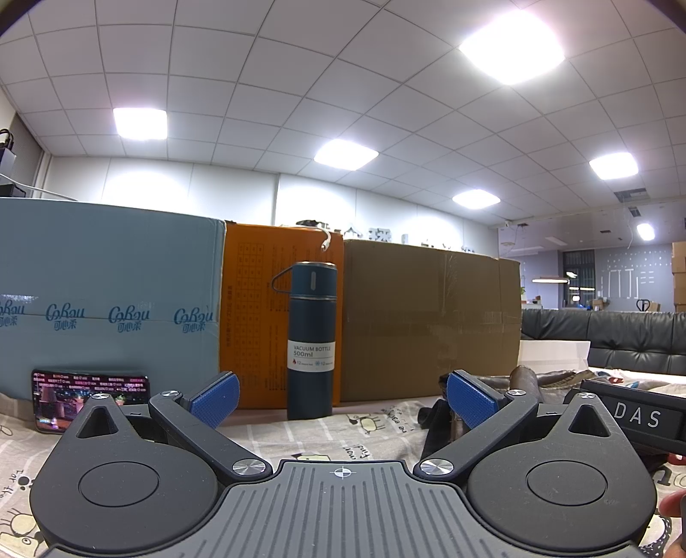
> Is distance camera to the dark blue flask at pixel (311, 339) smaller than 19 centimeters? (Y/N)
N.
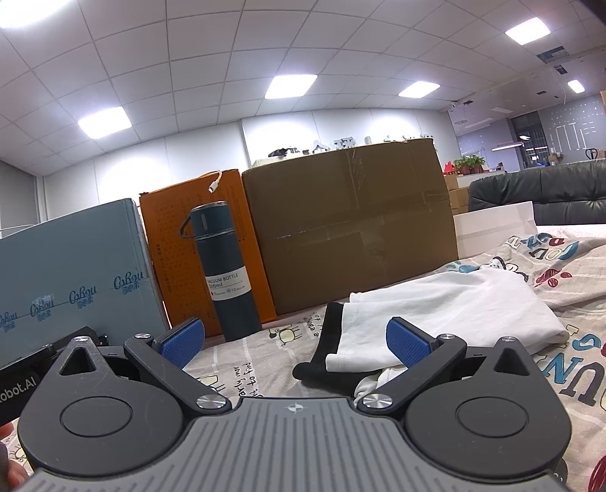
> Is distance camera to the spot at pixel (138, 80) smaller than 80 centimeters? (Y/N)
N.
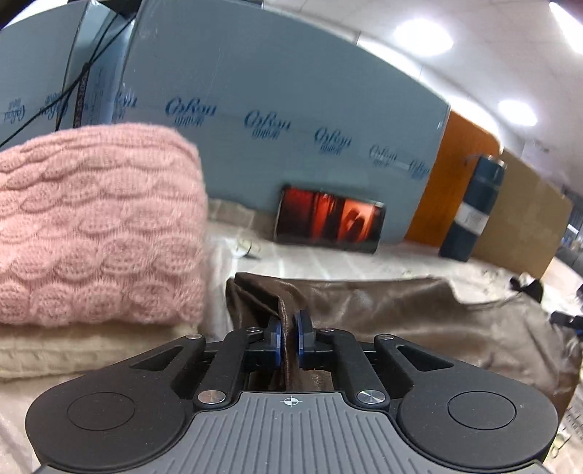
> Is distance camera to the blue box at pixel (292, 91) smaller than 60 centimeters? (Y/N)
Y.
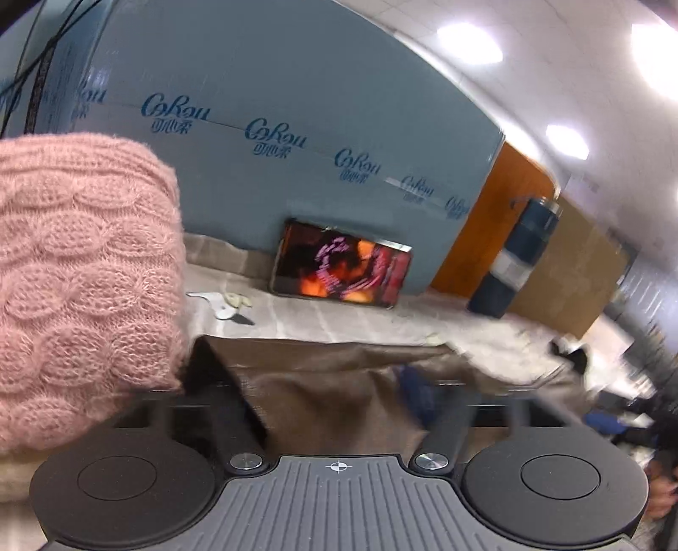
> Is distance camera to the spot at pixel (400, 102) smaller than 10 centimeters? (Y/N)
N.
